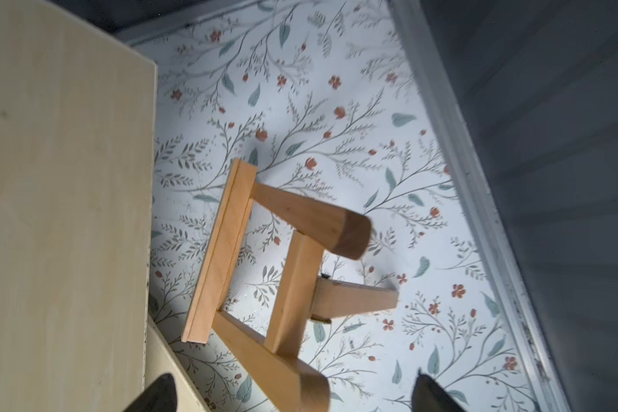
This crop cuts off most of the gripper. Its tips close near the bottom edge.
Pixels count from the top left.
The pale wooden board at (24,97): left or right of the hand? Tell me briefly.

Left, no doubt.

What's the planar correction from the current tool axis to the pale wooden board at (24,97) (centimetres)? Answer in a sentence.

Move the gripper 14.8 cm to the left and 7.5 cm up.

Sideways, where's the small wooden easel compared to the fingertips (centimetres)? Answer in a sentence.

That's 1.3 cm to the right.

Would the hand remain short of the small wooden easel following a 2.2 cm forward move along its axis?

yes

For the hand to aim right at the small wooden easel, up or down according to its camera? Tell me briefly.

Should be up.

